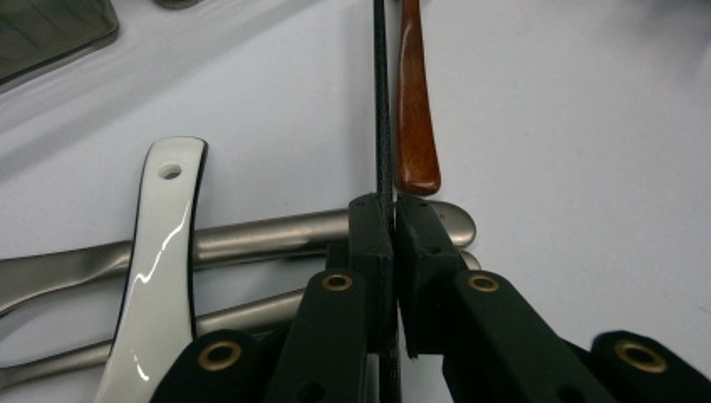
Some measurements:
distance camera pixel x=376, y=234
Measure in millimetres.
85 mm
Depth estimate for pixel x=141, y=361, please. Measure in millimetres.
82 mm
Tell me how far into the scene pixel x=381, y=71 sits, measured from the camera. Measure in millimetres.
145 mm
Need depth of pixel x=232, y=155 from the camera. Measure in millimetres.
127 mm
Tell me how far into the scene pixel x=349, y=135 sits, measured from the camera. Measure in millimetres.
139 mm
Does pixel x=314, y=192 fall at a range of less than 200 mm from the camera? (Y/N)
Y
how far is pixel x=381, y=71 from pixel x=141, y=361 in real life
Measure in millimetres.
123 mm
